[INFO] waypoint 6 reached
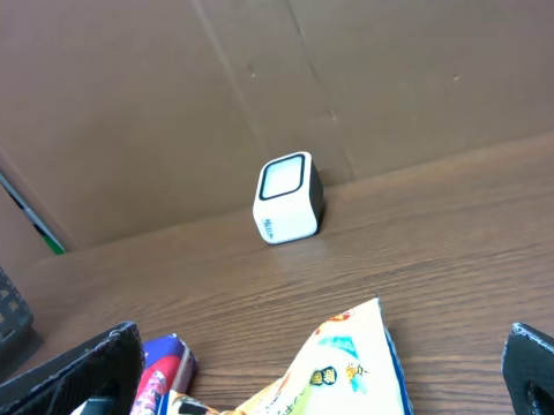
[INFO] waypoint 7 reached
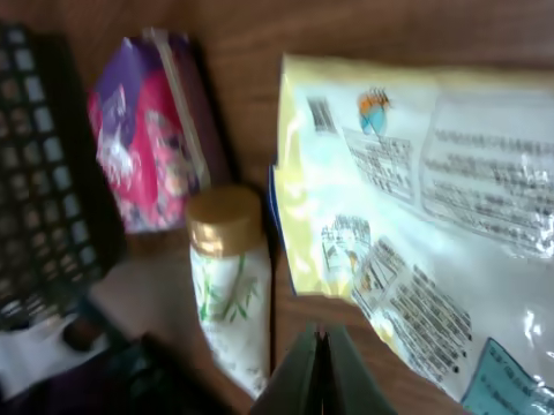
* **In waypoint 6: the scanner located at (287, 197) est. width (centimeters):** 11
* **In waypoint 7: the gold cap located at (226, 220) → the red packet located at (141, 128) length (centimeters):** 8
